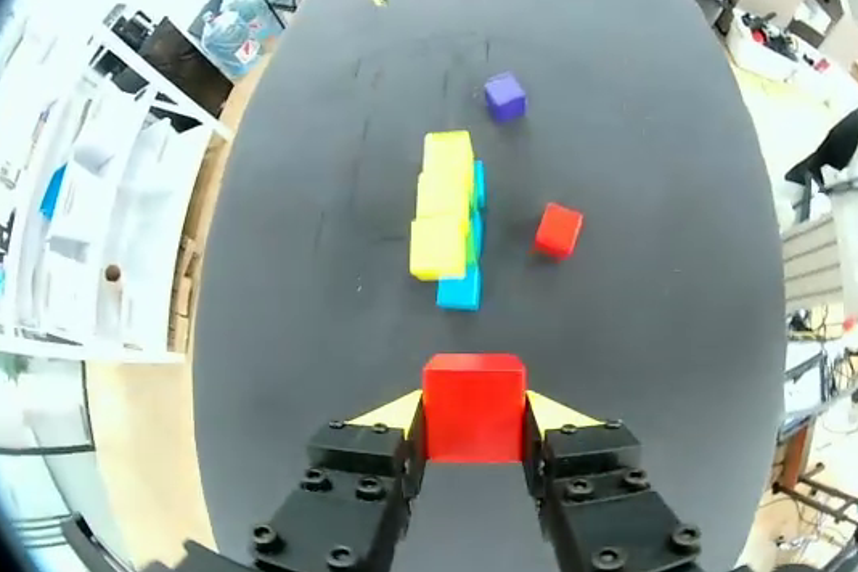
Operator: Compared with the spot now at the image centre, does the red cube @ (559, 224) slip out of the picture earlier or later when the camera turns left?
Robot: earlier
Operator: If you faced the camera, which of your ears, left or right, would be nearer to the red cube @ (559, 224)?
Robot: left
